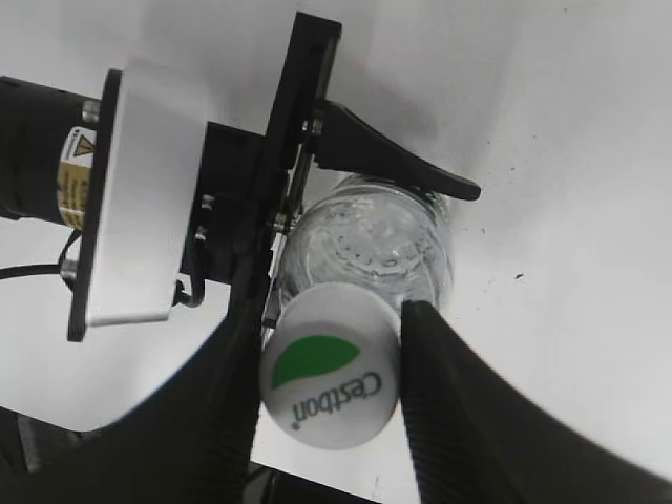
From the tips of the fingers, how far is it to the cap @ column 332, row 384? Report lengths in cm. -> Approximately 2.1 cm
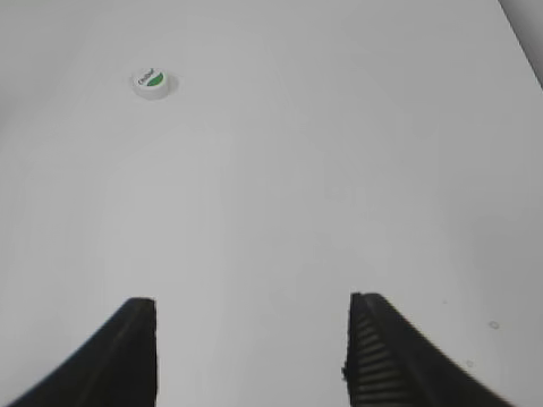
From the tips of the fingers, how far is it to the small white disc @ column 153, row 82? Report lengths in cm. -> Approximately 41.4 cm
